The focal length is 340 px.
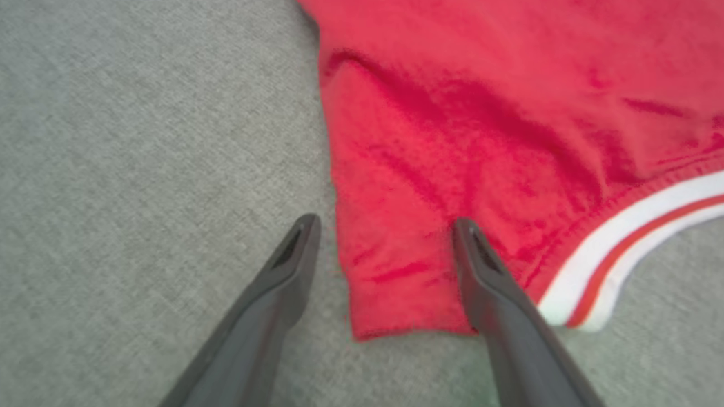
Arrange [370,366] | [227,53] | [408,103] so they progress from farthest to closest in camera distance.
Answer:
[227,53] → [408,103] → [370,366]

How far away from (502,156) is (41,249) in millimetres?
136

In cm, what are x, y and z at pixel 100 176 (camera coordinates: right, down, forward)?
(-7.9, -0.8, 10.6)

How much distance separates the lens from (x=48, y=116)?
0.117 metres

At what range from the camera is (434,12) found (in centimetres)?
11.3

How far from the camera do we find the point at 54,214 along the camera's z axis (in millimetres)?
101

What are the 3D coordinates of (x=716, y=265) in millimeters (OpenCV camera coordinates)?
(119, 21, 100)

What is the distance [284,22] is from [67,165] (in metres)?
0.095

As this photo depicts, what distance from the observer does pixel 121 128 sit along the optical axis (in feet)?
0.376

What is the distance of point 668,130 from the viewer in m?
0.108

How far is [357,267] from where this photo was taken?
93 millimetres

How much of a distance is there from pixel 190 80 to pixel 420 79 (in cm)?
8.3

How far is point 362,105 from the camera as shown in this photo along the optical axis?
4.13 inches

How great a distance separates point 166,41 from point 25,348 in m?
0.111

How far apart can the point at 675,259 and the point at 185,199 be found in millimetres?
156

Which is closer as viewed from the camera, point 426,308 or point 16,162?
point 426,308

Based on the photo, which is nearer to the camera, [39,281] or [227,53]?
[39,281]

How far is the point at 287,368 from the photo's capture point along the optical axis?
8.3 cm

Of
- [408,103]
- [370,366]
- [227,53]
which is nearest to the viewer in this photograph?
[370,366]

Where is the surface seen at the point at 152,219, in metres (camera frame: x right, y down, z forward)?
(-0.059, 0.005, 0.100)

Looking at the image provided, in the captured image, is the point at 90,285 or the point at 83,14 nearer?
the point at 90,285

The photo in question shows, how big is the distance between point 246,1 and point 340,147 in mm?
97

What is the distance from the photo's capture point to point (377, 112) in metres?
0.105
